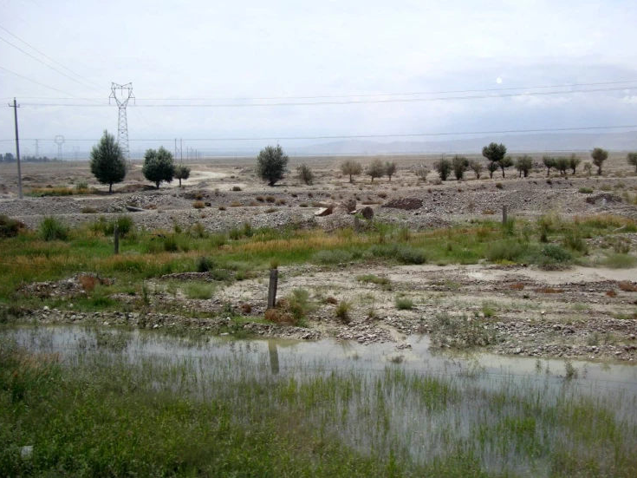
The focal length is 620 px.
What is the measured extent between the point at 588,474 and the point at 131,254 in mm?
20935

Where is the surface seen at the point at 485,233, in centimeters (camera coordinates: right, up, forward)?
(816, 25, 3045)

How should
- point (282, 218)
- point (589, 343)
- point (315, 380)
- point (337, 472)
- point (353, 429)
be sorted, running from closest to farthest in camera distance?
point (337, 472)
point (353, 429)
point (315, 380)
point (589, 343)
point (282, 218)

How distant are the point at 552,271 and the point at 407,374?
12.0 m

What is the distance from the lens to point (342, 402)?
11203 mm

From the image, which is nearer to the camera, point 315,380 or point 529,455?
point 529,455

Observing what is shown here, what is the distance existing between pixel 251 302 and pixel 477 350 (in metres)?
7.09

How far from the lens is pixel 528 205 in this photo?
46.8 metres

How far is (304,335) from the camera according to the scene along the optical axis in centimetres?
1593

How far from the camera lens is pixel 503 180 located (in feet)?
220

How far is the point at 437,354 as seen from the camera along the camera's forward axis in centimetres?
1447

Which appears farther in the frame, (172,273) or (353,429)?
(172,273)

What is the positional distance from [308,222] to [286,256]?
29.9 feet

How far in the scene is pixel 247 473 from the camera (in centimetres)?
823

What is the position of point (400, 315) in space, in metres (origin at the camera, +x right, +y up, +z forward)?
(2.29, -2.12, 17.39)

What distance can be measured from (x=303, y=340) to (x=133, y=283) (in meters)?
8.15

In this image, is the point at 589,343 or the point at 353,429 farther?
the point at 589,343

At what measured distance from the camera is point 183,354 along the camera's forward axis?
14.6 metres

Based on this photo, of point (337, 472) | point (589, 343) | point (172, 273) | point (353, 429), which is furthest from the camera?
point (172, 273)

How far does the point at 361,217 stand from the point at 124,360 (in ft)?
81.5

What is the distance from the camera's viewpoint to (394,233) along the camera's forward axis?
103 feet

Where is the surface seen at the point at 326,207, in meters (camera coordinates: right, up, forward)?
(0.53, 2.14, 42.78)

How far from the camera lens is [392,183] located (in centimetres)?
7694
